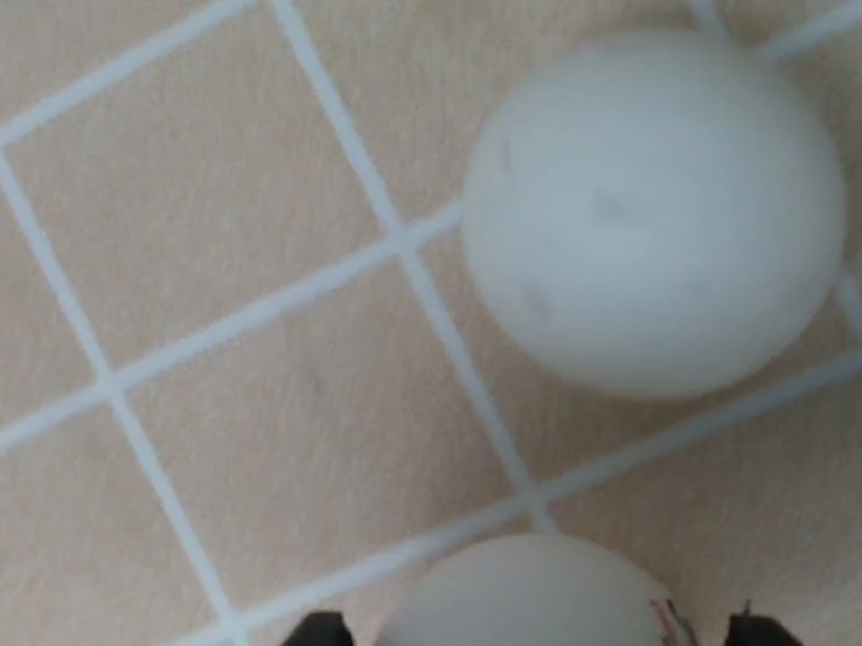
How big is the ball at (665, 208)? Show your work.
Physical size ≈ 3.6 cm
Opposite edges: (496, 319), (813, 112)
Size in the image = sqrt((813 - 496)^2 + (319 - 112)^2) = 379 px
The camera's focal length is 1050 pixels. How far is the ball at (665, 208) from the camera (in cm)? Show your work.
Depth = focal length * physical size / size in the image = 1050 * 3.6 / 379 = 10.0 cm
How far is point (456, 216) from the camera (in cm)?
13.6
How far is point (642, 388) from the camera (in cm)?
10.8
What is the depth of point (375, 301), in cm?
13.9
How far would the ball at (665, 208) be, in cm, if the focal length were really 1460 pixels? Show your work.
Depth = focal length * physical size / size in the image = 1460 * 3.6 / 379 = 13.9 cm
